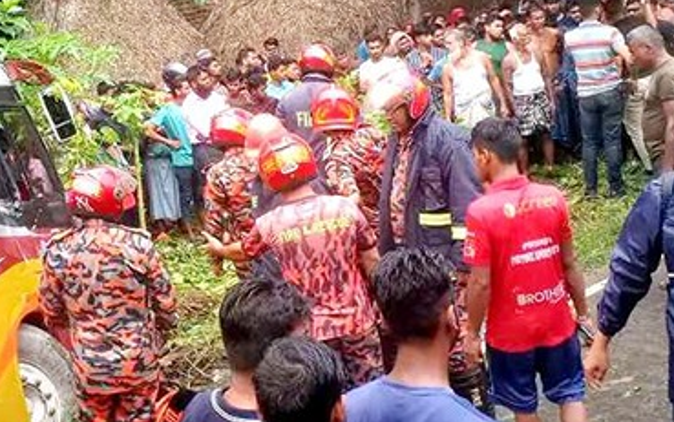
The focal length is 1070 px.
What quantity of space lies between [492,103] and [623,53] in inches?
54.2

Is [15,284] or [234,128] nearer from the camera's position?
[15,284]

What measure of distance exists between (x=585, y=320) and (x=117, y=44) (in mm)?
12502

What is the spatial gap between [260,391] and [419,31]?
39.4 feet

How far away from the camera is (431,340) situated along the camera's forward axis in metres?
2.79

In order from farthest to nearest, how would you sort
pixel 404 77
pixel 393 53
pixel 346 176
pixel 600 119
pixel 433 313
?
pixel 393 53
pixel 600 119
pixel 346 176
pixel 404 77
pixel 433 313

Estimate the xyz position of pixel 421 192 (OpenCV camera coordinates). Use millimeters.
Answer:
(419, -91, 5489)

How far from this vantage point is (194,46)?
17.2 m

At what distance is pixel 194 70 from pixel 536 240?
812 cm

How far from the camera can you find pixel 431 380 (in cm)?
272

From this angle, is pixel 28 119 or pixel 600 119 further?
pixel 600 119

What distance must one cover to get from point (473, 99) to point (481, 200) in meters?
6.45

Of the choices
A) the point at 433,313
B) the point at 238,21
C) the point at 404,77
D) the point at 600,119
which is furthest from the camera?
the point at 238,21

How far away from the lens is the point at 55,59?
13.1 meters

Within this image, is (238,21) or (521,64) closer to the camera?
(521,64)

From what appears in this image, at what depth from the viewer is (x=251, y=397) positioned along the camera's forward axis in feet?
9.79

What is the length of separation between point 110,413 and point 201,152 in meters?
6.77

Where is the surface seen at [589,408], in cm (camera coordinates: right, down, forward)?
(134, 106, 589)

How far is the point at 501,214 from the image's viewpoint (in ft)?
14.6

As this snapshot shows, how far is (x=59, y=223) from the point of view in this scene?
674 centimetres

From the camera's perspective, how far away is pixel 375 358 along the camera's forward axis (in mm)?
4869

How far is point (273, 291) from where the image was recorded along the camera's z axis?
10.6 ft

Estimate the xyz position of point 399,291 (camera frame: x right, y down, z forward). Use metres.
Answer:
(0.16, 0.21, 2.84)
